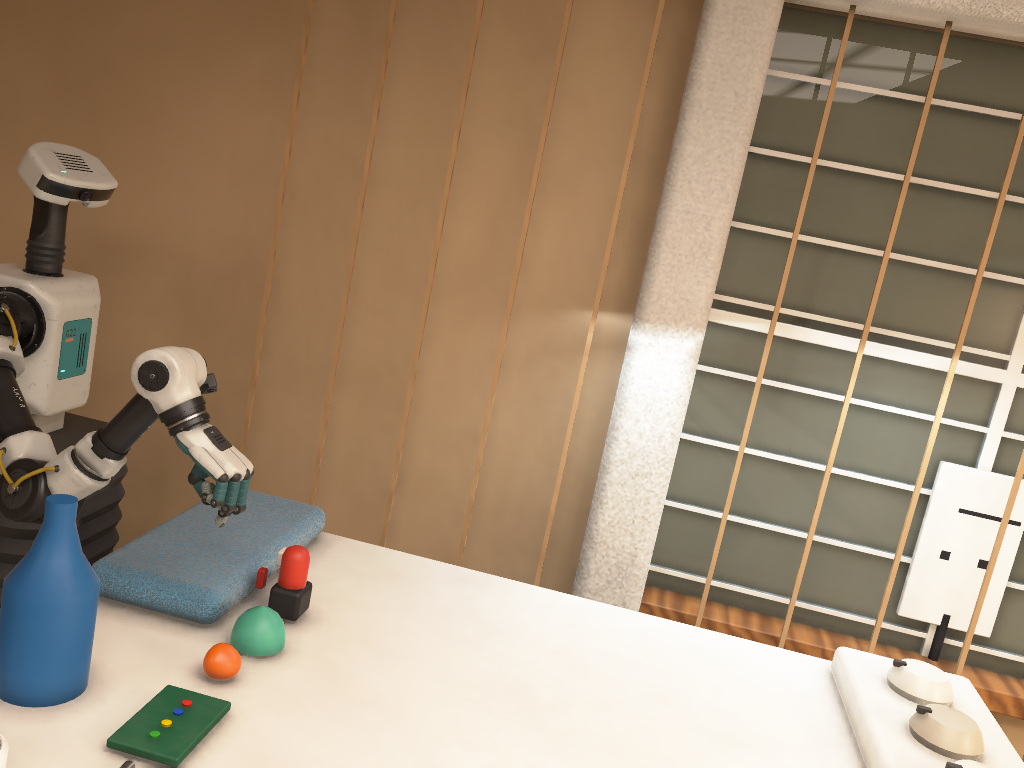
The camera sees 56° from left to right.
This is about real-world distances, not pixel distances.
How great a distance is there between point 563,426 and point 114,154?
4.101 feet

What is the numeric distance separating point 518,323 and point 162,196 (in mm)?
907

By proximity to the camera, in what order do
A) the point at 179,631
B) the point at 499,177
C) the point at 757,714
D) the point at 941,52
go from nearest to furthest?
1. the point at 179,631
2. the point at 757,714
3. the point at 941,52
4. the point at 499,177

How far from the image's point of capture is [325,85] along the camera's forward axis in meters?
2.185

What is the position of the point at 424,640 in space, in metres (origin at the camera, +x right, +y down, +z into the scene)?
(-0.141, 0.412, 1.545)

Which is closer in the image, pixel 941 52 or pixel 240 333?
pixel 941 52

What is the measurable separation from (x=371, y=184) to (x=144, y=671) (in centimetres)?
125.1

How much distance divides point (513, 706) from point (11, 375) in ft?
3.126

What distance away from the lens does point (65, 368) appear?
1.752m

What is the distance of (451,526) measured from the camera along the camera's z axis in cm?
230.1

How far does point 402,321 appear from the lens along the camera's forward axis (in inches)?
88.25

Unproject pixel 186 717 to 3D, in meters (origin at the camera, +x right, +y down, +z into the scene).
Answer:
(-0.401, 0.411, 1.186)

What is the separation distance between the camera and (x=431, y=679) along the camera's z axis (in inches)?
56.22

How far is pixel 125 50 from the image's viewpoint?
2.250 m

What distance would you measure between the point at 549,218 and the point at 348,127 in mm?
506

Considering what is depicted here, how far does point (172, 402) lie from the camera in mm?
1319

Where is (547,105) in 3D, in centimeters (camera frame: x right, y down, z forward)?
(7.2, -56.9, 196.3)

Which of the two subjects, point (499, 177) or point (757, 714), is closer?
point (757, 714)

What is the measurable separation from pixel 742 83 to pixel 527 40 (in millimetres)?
508

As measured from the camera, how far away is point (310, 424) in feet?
7.609

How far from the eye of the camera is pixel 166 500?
95.07 inches

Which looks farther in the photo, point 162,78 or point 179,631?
point 162,78

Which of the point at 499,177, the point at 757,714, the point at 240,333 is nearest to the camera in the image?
the point at 757,714
